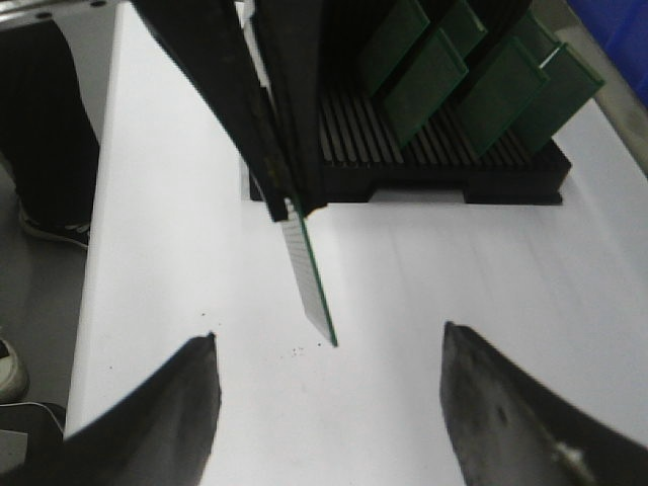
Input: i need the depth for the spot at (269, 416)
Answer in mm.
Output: ~287 mm
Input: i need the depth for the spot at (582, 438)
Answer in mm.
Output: ~70 mm
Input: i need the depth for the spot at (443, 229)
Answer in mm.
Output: ~396 mm
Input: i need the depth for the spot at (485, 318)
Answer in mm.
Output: ~357 mm
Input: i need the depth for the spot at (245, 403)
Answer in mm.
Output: ~289 mm
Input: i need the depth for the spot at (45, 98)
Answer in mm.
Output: ~858 mm
